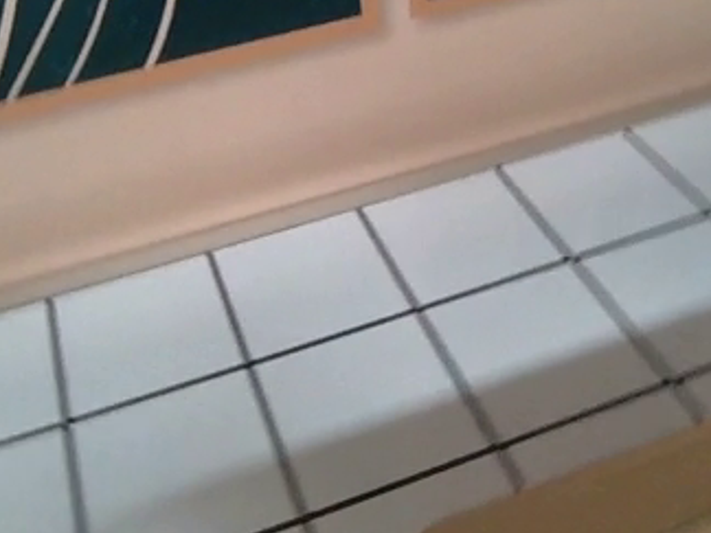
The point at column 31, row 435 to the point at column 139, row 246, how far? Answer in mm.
145 millimetres
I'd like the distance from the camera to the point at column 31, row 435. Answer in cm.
45.3 centimetres
